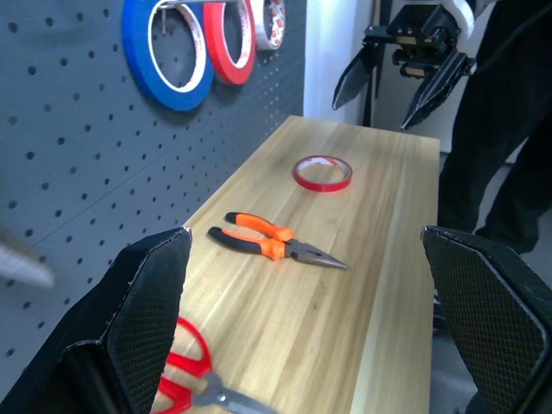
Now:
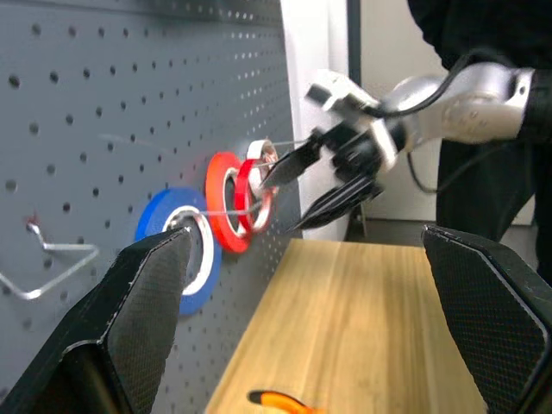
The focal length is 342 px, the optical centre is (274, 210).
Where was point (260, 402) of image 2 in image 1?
[235, 221]
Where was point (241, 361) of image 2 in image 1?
[223, 195]
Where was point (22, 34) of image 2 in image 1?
out of view
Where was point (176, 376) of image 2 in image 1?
[159, 173]
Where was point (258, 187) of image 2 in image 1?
[257, 22]
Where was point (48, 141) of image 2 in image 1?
out of view
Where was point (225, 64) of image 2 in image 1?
out of view
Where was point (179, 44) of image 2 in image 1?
out of view
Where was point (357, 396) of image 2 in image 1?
[323, 228]
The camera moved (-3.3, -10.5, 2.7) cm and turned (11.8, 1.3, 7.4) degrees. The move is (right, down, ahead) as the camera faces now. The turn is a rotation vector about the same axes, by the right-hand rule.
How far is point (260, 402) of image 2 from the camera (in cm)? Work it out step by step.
Same point in image 1: (235, 221)
Lens distortion: small
With the camera's turn undone = (235, 221) rotated by (-11.8, -1.3, -7.4) degrees = (232, 299)
Parallax in y = 299 - 402 = -103 px
Pixels from centre = 299 - 210 = 89 px
Depth = (focal length * move down - pixels from centre * move ahead) / parallax = (342 * (-10.5) - 89 * 2.7) / (-103) = (-3591 - 240.3) / (-103) = -3831.3 / (-103) = 37.2 cm
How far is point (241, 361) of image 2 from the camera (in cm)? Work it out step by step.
Same point in image 1: (223, 195)
Lens distortion: small
With the camera's turn undone = (223, 195) rotated by (-11.8, -1.3, -7.4) degrees = (217, 273)
Parallax in y = 273 - 361 = -88 px
Pixels from centre = 273 - 210 = 63 px
Depth = (focal length * move down - pixels from centre * move ahead) / parallax = (342 * (-10.5) - 63 * 2.7) / (-88) = (-3591 - 170.1) / (-88) = -3761.1 / (-88) = 42.7 cm
